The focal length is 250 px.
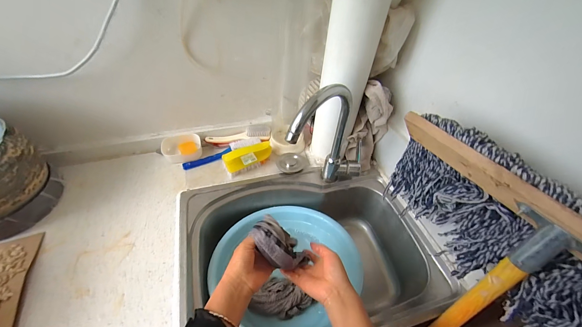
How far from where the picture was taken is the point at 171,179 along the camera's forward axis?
67.0 centimetres

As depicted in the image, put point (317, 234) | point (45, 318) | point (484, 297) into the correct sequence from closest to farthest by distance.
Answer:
point (484, 297) → point (45, 318) → point (317, 234)

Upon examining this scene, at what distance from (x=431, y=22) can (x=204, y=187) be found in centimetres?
64.7

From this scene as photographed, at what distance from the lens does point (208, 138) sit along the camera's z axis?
753 millimetres

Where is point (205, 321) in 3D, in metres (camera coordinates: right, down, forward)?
(-0.117, 0.216, 0.337)

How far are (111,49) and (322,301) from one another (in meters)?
0.664

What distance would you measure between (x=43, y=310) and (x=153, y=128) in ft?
1.490

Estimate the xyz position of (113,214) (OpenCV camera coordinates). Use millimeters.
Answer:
(-430, 124, 595)

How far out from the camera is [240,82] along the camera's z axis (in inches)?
27.14

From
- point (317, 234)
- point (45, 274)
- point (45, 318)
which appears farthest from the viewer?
point (317, 234)

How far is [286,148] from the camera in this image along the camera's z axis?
29.25 inches

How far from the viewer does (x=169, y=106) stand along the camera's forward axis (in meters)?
0.684

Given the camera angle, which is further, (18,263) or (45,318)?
(18,263)

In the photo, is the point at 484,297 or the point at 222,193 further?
the point at 222,193

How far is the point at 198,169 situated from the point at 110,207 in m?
0.222

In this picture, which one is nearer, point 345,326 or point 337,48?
point 345,326

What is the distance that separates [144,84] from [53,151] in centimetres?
33.0

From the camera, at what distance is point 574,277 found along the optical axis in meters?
0.300

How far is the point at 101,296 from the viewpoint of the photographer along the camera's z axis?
478 millimetres

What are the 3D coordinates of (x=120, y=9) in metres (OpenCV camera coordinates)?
(-0.336, -0.305, 0.487)

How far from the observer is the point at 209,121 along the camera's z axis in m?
0.742

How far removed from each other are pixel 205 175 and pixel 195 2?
41.0cm

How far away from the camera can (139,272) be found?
50.7cm
